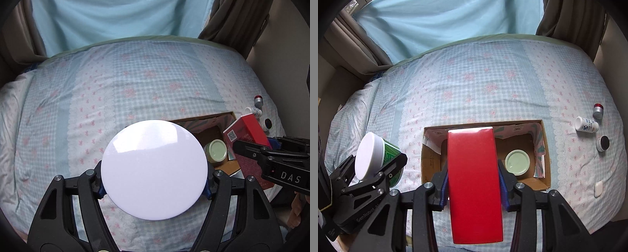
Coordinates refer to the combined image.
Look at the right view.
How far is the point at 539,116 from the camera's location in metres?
0.351

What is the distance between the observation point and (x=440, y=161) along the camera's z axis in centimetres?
37.0

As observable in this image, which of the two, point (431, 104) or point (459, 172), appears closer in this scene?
point (459, 172)

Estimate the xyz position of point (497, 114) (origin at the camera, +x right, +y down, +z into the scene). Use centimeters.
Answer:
(7.9, -5.8, 38.3)

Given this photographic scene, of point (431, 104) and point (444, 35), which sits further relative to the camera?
point (444, 35)

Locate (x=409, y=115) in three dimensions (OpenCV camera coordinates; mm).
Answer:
(-277, -73, 464)

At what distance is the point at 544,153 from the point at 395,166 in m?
0.289

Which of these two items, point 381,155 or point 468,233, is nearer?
point 468,233

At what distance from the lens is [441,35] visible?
2.164ft

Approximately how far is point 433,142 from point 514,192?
1.009ft

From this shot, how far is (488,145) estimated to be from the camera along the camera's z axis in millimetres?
97

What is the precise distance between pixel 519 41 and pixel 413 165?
2.504ft

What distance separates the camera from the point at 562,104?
33.6 cm

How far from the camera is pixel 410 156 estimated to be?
0.409m

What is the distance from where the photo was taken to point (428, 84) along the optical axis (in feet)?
1.609

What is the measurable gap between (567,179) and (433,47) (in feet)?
3.880

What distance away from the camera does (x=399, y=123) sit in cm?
46.9
